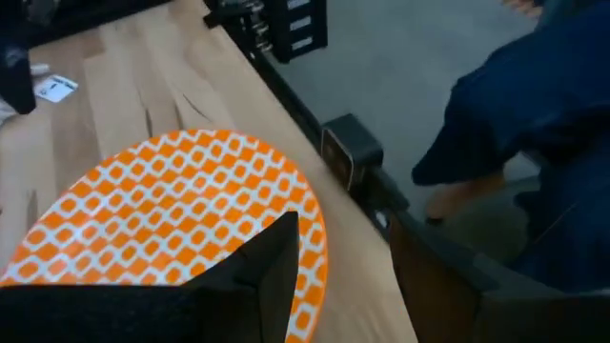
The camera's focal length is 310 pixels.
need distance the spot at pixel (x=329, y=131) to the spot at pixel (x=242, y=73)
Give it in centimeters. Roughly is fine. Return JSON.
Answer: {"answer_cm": 18}
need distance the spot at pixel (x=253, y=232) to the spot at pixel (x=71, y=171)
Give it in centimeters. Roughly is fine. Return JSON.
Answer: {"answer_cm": 22}
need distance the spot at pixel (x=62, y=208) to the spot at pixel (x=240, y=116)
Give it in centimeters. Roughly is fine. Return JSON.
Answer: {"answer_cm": 17}
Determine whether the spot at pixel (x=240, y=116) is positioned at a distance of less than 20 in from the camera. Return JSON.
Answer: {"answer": true}
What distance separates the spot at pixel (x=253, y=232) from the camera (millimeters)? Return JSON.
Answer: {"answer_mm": 206}
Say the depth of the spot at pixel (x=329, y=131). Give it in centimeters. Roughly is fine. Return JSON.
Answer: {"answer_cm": 23}
